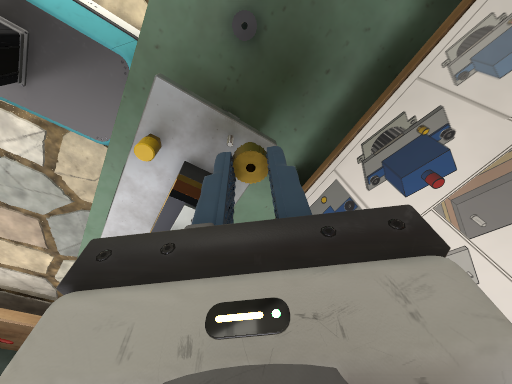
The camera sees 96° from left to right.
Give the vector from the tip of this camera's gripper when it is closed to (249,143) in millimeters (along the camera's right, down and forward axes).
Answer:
(-1, -12, -4)

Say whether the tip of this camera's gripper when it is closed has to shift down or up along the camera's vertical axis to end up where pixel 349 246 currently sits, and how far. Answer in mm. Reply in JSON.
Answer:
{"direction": "down", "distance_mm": 37}

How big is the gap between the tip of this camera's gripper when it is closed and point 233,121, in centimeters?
7.4

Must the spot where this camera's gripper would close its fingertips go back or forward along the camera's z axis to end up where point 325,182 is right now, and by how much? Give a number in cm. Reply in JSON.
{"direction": "forward", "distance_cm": 8.2}

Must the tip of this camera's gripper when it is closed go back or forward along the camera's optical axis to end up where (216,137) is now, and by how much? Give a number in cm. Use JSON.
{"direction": "forward", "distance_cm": 6.4}

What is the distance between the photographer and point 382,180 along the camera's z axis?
0.645 ft

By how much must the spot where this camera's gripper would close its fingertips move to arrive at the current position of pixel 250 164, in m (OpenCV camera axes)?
(0.000, 0.001, 0.005)

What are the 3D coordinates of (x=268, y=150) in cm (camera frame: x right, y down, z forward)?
(0.8, -2.7, 15.1)

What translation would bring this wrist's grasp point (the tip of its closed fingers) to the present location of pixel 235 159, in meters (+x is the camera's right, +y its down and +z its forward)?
(-0.010, 0.000, -0.010)

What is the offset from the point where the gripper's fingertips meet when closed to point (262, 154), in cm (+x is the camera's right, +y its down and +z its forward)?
(0.8, -0.3, -1.1)

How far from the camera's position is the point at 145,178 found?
9.82 inches

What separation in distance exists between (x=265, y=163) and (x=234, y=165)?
0.068 feet

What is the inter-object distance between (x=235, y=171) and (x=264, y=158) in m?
0.022

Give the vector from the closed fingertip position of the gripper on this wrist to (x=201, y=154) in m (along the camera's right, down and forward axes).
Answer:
(-0.052, -0.017, 0.074)

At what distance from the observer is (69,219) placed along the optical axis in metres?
1.478

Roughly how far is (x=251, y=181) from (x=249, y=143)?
26 mm

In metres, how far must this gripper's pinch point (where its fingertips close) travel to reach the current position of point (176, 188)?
0.076

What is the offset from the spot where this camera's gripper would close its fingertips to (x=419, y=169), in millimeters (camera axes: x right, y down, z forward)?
(128, 4, 13)

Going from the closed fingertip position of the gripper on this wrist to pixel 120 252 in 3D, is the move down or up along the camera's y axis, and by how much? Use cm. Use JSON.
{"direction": "down", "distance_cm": 4.0}

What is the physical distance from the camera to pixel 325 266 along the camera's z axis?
0.206 feet
